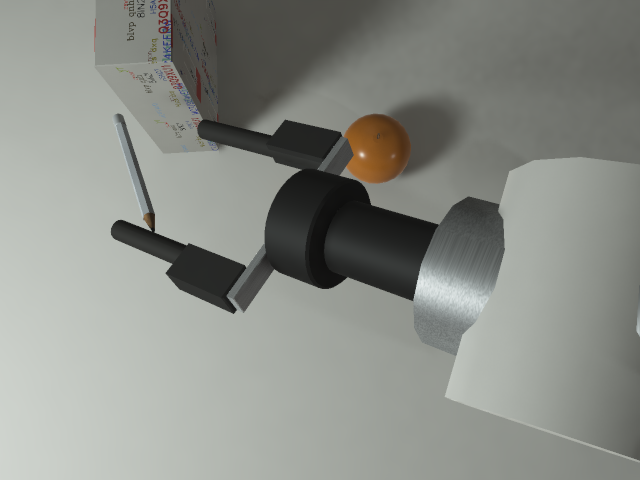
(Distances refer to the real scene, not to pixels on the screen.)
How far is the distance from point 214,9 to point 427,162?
0.292 m

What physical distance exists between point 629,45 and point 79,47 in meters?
0.609

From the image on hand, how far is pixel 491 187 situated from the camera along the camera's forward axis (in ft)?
2.262

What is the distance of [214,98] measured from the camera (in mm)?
691

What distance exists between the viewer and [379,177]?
649 millimetres

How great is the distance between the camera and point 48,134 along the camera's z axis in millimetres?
711

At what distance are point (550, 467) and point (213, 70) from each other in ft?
1.733

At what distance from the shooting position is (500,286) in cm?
28.6

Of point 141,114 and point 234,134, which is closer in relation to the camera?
point 234,134

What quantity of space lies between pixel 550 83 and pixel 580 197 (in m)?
0.484

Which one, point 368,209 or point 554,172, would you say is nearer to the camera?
point 554,172

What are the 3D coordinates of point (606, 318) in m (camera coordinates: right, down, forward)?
(0.112, 0.031, 0.256)

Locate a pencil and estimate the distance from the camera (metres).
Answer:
(134, 171), 0.472 metres

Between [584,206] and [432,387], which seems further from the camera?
[432,387]

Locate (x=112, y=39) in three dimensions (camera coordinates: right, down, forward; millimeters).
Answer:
(-160, -155, 504)

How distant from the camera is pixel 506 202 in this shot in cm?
31.1

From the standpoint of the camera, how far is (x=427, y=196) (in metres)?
0.689

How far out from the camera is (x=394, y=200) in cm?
68.9
